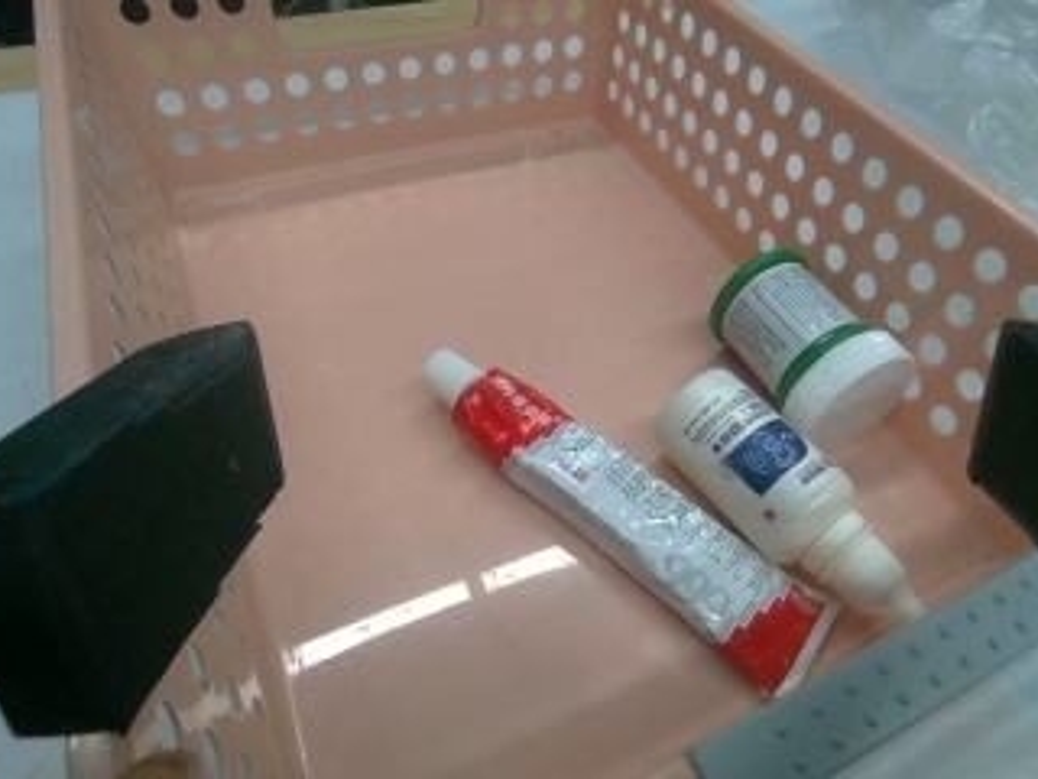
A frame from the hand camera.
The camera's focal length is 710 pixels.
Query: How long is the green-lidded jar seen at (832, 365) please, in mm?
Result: 63
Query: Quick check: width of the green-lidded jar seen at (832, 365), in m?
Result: 0.033
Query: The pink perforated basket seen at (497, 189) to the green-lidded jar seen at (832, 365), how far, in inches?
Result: 6.6
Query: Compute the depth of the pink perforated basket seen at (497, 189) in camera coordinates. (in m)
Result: 0.299
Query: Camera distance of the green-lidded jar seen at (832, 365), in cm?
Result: 19.7
